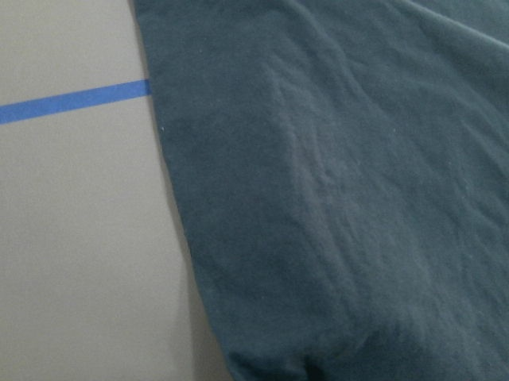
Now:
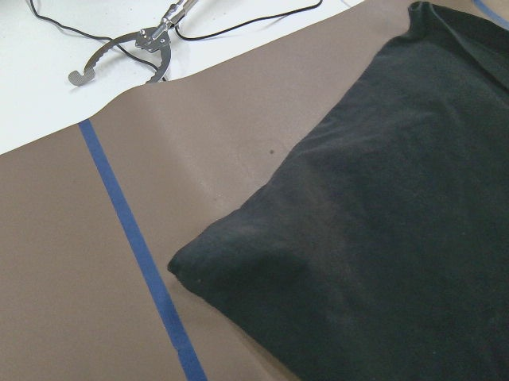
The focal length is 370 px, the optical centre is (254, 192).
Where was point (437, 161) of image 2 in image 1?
out of view
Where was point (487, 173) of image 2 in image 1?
out of view
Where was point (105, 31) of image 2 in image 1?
out of view
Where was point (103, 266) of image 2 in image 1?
out of view
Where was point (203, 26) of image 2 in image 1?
out of view
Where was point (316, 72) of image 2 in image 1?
out of view
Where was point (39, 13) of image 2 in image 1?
out of view
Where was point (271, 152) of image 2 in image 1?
out of view
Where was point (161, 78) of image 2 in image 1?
out of view
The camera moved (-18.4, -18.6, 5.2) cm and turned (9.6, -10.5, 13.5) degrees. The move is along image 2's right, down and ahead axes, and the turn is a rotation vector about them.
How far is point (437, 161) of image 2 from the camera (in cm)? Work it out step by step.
In image 1: out of view, so can't triangulate
Depth by eye ≈ 27.2 cm
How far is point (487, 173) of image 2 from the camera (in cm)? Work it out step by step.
In image 1: out of view, so can't triangulate
Depth by eye ≈ 26.5 cm
